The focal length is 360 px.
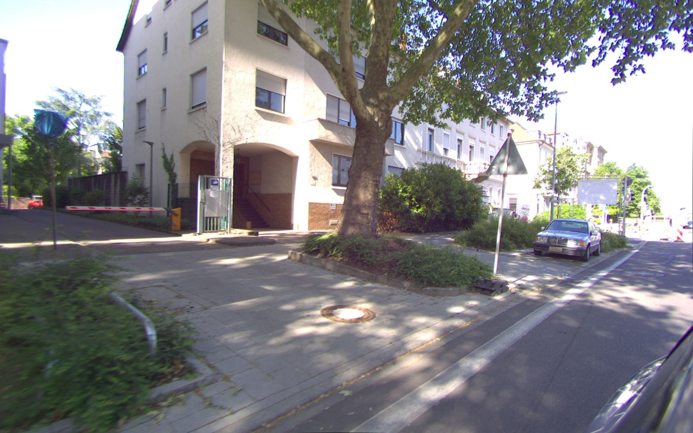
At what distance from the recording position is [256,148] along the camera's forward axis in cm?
1910

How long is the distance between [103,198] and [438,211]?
73.4 ft

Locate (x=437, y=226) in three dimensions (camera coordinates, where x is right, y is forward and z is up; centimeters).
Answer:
(548, 2046, -80)

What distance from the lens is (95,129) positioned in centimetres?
4746

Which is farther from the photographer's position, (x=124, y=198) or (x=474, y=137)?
(x=474, y=137)

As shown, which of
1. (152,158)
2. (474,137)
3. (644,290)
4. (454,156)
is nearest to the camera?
(644,290)

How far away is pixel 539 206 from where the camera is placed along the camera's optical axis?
49121 millimetres

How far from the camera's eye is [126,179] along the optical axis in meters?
23.7

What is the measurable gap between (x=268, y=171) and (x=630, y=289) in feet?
55.5

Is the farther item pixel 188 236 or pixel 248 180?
pixel 248 180

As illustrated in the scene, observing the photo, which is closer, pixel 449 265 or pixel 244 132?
pixel 449 265

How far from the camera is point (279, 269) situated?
768 centimetres

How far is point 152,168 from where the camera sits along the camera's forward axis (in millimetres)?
20568

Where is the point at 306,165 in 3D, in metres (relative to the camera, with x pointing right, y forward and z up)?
(-1.80, 18.19, 2.27)

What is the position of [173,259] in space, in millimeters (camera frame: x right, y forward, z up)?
(-3809, 8091, -1029)

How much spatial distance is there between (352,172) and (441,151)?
2225 centimetres

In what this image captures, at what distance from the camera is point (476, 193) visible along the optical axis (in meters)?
22.7

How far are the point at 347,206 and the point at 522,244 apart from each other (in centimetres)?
1064

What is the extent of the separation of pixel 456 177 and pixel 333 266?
1513 cm

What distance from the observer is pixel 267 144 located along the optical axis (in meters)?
17.5

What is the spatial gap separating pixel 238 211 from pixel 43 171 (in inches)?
1446

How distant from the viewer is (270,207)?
2022 cm

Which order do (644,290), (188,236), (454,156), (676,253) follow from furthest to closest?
(454,156), (676,253), (188,236), (644,290)
